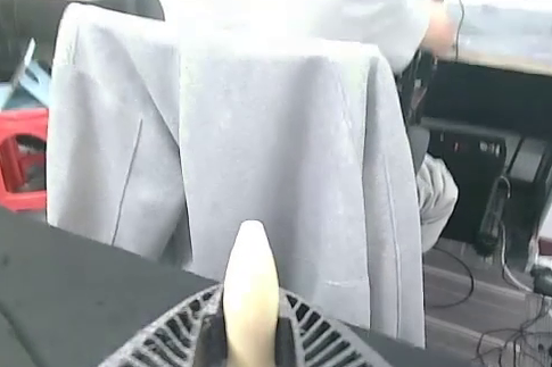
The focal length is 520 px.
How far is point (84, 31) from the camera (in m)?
0.71
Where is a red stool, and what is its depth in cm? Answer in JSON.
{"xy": [13, 140], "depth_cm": 168.8}
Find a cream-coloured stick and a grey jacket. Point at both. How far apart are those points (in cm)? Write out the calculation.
Cream-coloured stick: at (250, 276), depth: about 12.3 cm
Grey jacket: at (242, 151), depth: about 70.1 cm
Gap in the image plane: about 11.0 cm
Depth gap = 70.1 - 12.3 = 57.8 cm
Distance = sqrt(gap in the image plane^2 + depth gap^2) = sqrt(11.0^2 + 57.8^2) = 58.8 cm
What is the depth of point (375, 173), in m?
0.70
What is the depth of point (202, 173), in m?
0.73
